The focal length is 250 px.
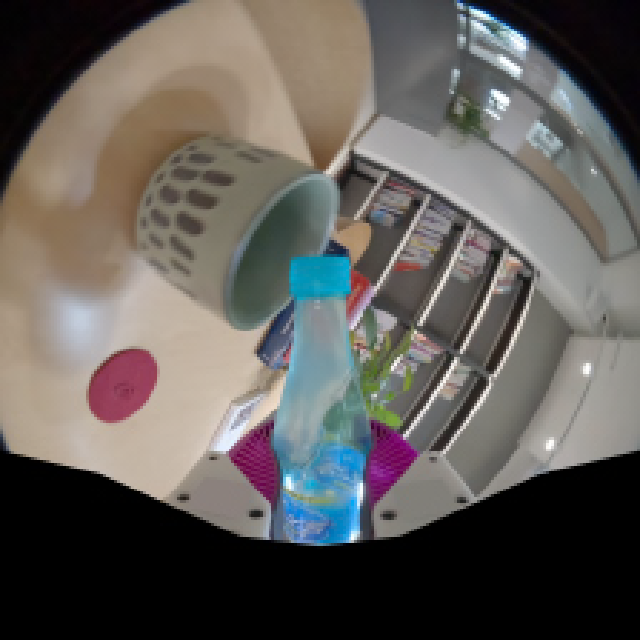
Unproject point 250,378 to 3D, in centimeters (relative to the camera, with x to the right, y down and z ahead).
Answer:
(-15.4, 12.9, 52.0)

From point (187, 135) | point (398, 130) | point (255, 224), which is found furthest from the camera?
point (398, 130)

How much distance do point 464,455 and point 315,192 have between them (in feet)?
8.789

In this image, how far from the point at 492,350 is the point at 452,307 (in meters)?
0.584

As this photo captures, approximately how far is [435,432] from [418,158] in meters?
2.441

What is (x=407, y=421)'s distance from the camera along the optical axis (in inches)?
74.83

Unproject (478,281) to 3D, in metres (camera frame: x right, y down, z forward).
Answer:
(1.428, -0.342, 1.921)

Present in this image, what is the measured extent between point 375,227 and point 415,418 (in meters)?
1.662

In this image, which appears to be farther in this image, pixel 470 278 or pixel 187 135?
pixel 470 278

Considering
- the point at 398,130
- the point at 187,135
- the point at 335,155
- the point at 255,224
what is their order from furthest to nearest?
the point at 398,130, the point at 335,155, the point at 187,135, the point at 255,224

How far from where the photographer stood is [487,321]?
1.904 m

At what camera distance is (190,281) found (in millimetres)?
100

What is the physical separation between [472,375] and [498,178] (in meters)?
1.837

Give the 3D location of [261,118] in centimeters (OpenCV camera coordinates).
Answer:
(-4.7, -15.9, 14.5)

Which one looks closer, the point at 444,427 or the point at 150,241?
the point at 150,241

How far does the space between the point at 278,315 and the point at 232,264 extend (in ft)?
1.181

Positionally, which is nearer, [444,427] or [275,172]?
[275,172]

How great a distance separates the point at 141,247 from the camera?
0.106m

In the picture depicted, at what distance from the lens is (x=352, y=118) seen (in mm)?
279

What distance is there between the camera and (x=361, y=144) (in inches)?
69.48

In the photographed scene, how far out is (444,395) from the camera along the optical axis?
1.818m

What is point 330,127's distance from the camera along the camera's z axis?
0.298 m

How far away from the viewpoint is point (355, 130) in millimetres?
1708
